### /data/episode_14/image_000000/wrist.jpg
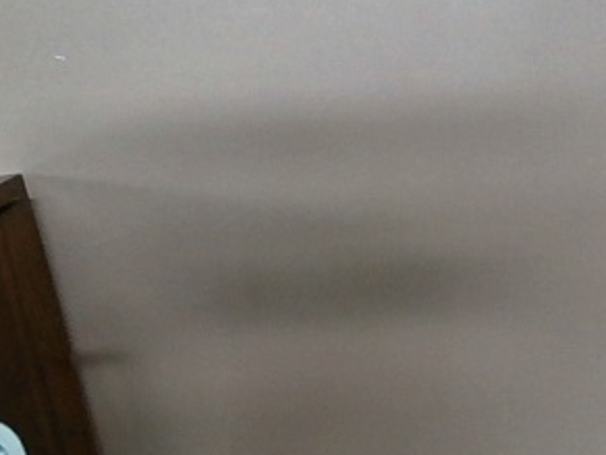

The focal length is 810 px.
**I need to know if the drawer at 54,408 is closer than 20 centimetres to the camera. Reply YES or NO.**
NO

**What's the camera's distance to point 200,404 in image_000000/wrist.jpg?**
Approx. 54.3 centimetres

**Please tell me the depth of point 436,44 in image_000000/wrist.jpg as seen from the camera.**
Approx. 45.8 centimetres

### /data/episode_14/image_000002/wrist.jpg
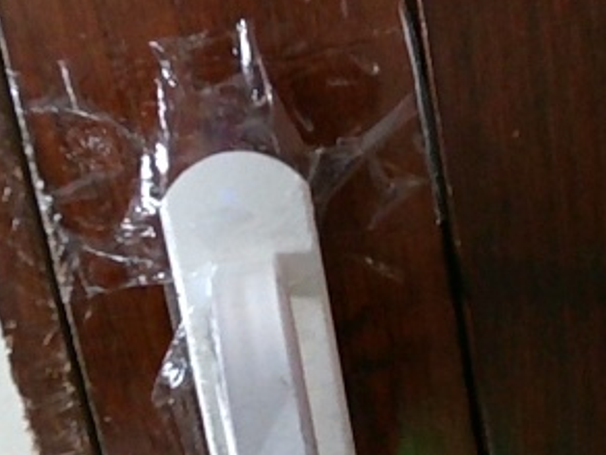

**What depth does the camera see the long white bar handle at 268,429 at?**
Approx. 14.1 centimetres

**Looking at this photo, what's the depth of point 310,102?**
Approx. 16.4 centimetres

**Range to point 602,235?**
Approx. 17.1 centimetres

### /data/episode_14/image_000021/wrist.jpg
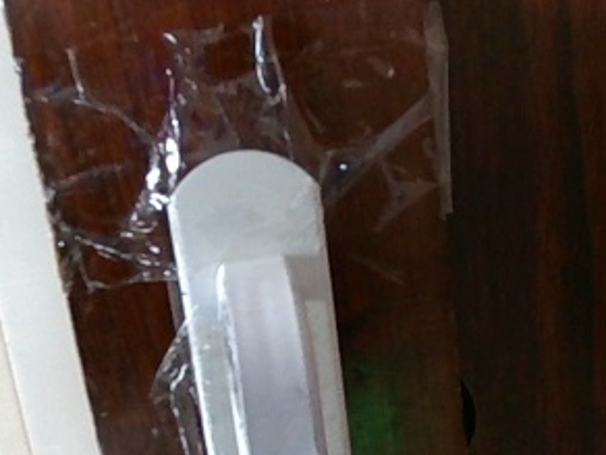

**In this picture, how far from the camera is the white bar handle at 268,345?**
Approx. 14.0 centimetres

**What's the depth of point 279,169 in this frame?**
Approx. 15.5 centimetres

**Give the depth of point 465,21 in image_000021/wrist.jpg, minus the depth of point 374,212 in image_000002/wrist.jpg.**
8.7 centimetres

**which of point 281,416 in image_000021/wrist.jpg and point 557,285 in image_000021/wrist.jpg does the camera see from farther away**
Point 557,285 in image_000021/wrist.jpg

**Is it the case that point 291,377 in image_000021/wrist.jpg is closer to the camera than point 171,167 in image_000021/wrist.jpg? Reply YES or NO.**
YES

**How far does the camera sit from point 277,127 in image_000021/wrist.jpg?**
Approx. 16.3 centimetres

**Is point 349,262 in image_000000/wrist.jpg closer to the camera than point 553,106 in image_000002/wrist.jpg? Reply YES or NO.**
NO

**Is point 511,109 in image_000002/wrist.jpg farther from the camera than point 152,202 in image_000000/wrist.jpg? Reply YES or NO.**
NO

